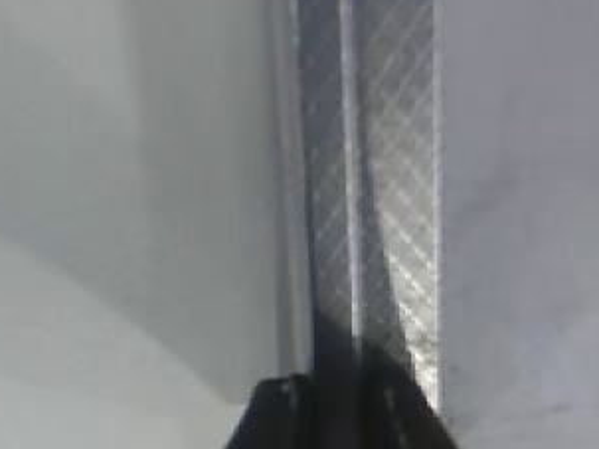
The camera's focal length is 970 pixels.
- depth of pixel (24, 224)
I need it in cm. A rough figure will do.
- 12cm.
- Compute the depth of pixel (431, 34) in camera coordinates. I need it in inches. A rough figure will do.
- 4in.
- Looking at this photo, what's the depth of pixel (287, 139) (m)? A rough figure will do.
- 0.11m.
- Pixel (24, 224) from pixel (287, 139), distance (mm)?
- 33mm.
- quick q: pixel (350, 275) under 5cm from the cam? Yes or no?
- No.
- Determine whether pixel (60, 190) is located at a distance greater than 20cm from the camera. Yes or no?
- No.
